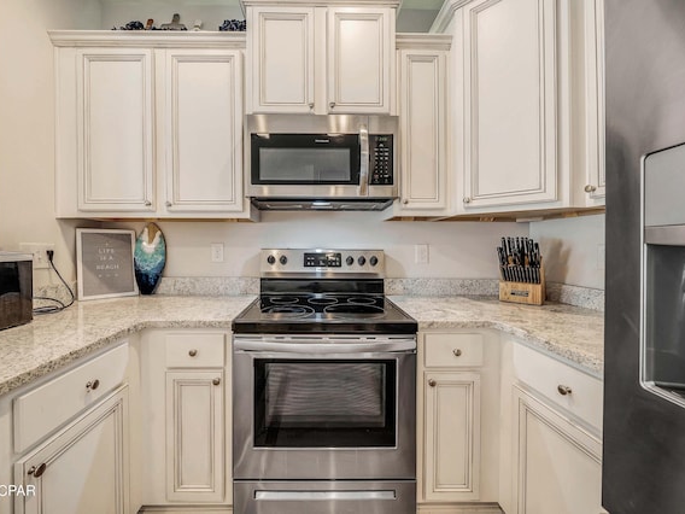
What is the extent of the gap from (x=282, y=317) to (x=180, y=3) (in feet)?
6.71

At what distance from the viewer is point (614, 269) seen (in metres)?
0.63

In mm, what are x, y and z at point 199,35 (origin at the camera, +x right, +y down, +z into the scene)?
(-719, -1112, 1793)

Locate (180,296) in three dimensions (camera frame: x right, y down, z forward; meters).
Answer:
(-0.95, 0.23, 2.08)

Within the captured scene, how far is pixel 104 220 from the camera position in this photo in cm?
200

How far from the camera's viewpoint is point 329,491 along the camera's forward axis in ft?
4.80

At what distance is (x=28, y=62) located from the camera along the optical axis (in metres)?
1.61

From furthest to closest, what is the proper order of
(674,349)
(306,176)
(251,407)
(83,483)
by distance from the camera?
(306,176) > (251,407) > (83,483) > (674,349)

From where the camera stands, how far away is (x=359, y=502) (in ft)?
4.81

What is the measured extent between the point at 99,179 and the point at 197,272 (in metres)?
0.70

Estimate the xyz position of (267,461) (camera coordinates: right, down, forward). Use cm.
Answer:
(-31, 83, 146)

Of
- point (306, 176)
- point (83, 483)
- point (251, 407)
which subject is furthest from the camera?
point (306, 176)

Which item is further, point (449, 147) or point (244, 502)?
point (449, 147)

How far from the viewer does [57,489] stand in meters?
1.02

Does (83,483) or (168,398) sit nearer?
(83,483)

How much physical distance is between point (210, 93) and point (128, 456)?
1687mm

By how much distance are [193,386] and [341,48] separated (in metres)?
1.70

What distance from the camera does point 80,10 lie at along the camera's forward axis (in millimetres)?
1995

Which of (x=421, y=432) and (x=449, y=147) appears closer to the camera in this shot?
(x=421, y=432)

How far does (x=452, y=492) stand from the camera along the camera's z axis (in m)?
1.51

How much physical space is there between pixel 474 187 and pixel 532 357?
2.70ft

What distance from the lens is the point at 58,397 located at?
1015 mm

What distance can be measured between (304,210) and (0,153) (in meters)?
1.38
